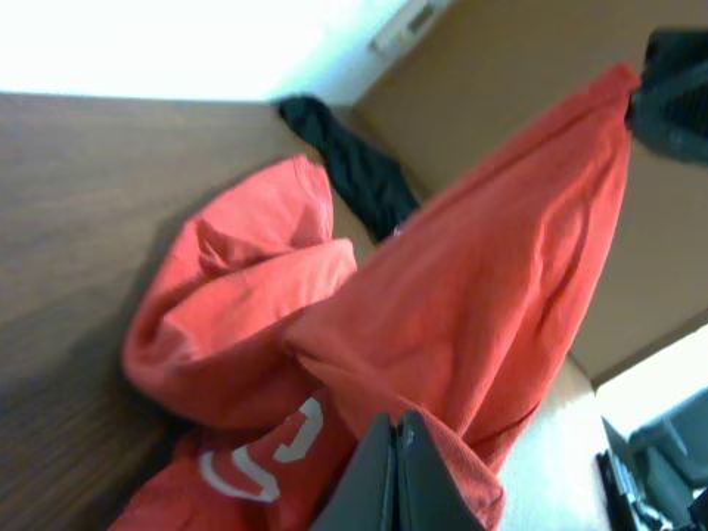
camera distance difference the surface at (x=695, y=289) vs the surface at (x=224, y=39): 418mm.
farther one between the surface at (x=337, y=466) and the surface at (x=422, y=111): The surface at (x=422, y=111).
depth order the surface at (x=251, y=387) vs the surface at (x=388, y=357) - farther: The surface at (x=251, y=387).
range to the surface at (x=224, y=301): 316mm.
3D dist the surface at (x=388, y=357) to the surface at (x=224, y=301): 173mm.
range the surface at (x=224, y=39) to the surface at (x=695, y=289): 950mm.
